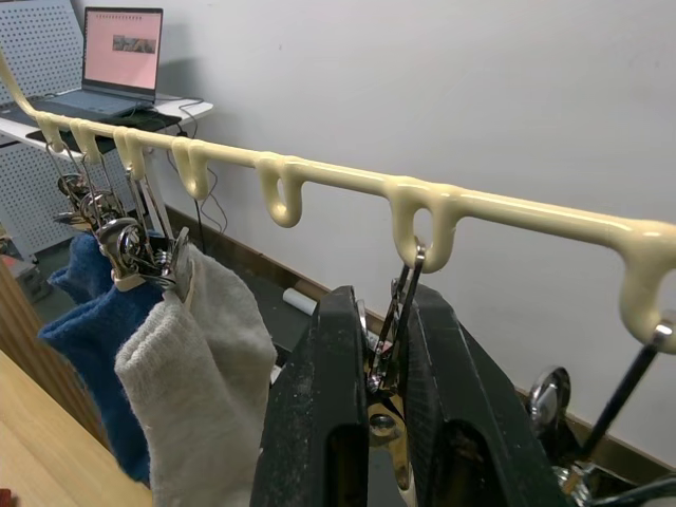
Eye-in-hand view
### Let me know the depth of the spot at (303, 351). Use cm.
7.3 cm

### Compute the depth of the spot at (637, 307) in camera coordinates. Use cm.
7.4 cm

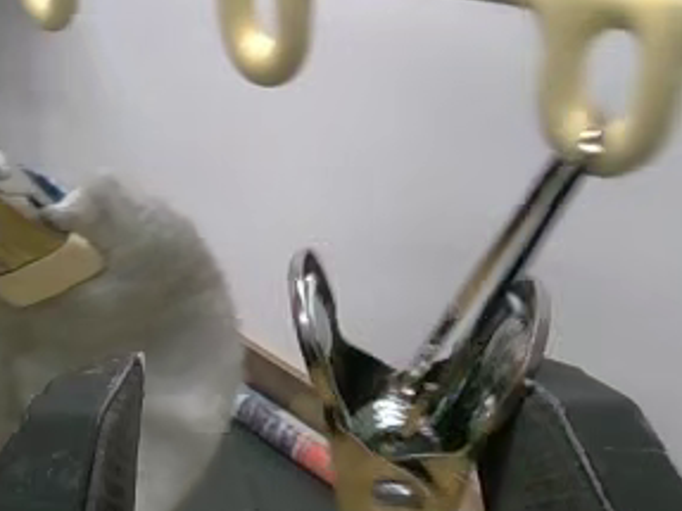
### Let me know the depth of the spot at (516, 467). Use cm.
9.0 cm

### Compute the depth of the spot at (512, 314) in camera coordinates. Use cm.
10.1 cm

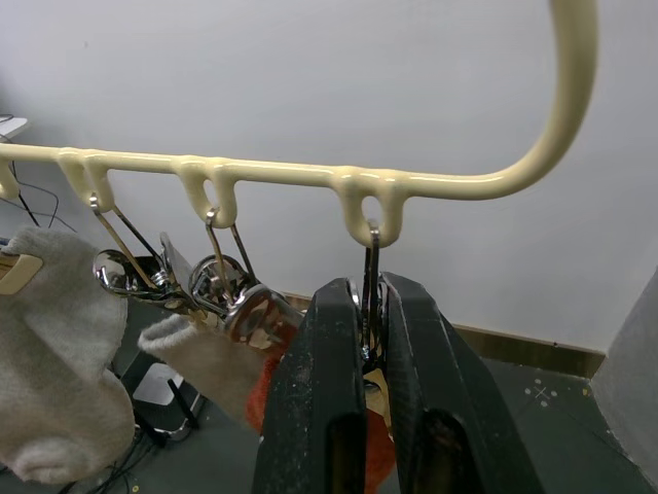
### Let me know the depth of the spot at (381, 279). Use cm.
9.7 cm

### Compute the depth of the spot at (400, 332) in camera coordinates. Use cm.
7.6 cm

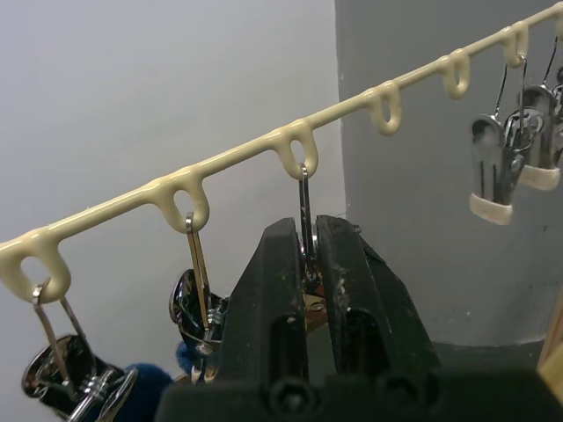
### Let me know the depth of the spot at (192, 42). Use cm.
67.2 cm

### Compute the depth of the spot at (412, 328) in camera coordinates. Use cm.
6.4 cm

